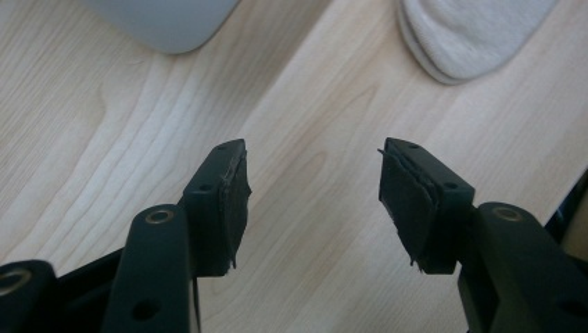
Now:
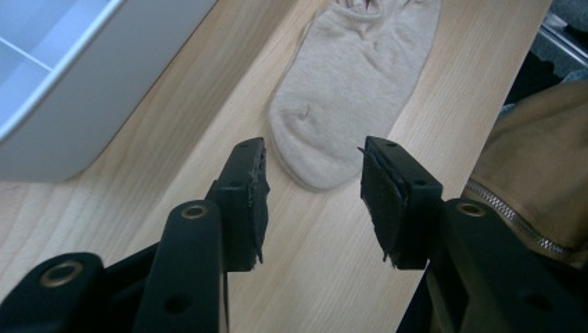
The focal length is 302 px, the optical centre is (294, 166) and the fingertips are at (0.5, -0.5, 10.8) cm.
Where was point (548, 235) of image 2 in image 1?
out of view
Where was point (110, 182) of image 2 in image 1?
[223, 66]
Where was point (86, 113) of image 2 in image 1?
out of view
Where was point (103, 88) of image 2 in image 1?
out of view
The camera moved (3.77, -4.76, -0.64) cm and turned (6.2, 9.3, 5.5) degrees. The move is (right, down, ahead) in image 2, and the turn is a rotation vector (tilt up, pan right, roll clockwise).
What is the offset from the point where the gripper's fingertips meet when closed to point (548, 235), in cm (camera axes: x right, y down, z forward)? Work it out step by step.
In image 1: out of view, so can't triangulate
Estimated depth ≈ 23.6 cm
Right of the camera ≈ 20.1 cm
Down from the camera ≈ 5.4 cm
From the fingertips = (right, down, depth) − fingertips = (20.1, 5.4, 23.6) − (0.5, -0.5, 10.8) = (19.6, 5.9, 12.8) cm
Between the fingers? no
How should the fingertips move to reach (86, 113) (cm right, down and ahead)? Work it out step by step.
In image 1: out of view, so can't triangulate
Estimated depth ≈ 14.3 cm
Right of the camera = (x − centre x) × depth / focal length = (86 − 294) × 14.3 / 302 = -9.8 cm
Down from the camera = (y − centre y) × depth / focal length = (113 − 166) × 14.3 / 302 = -2.5 cm
From the fingertips = (right, down, depth) − fingertips = (-9.8, -2.5, 14.3) − (0.5, -0.5, 10.8) = (-10.3, -2.0, 3.5) cm
Between the fingers? no
